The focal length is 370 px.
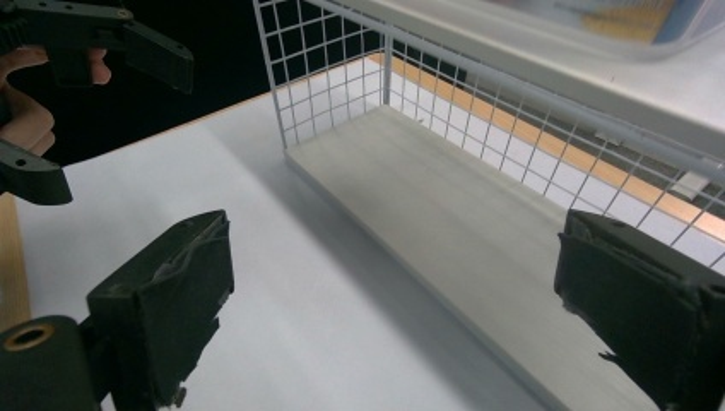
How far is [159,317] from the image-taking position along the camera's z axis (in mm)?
61

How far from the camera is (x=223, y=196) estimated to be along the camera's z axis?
1.289ft

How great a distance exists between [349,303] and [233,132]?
0.949 feet

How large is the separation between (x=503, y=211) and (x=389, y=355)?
169 mm

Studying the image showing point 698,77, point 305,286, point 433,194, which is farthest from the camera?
point 433,194

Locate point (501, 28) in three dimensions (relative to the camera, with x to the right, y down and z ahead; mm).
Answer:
(63, -80, 167)

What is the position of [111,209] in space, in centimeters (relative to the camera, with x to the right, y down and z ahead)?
(-26.1, 0.5, 38.5)

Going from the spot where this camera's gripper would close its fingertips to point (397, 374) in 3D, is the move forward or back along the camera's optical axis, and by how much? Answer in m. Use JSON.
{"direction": "forward", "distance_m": 0.148}

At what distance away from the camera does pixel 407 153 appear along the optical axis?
0.408m

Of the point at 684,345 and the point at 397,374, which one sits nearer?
the point at 684,345

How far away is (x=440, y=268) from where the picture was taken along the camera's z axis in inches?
11.94

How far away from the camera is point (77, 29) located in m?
0.191

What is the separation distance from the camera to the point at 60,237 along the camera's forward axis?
14.20 inches

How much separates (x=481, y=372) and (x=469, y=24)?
0.221 meters

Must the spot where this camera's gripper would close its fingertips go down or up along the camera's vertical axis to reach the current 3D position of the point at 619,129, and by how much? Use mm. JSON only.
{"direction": "up", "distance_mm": 34}

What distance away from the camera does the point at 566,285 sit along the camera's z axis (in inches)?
3.48

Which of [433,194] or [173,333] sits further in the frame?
[433,194]

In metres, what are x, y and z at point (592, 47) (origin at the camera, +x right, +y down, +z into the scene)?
(0.093, -0.063, 0.148)

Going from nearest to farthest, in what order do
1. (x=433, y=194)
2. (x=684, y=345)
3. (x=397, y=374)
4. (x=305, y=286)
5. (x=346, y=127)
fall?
(x=684, y=345) < (x=397, y=374) < (x=305, y=286) < (x=433, y=194) < (x=346, y=127)

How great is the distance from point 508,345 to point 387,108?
1.034ft

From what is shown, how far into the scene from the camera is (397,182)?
0.377 metres

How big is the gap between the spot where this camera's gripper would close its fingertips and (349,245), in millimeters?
231

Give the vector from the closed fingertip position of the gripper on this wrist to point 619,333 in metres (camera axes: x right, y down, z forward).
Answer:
(0.043, 0.019, -0.038)

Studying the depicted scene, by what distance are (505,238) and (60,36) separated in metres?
0.329

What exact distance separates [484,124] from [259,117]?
0.967ft

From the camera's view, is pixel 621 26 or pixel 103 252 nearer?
pixel 621 26

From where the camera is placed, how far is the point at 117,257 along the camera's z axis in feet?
1.118
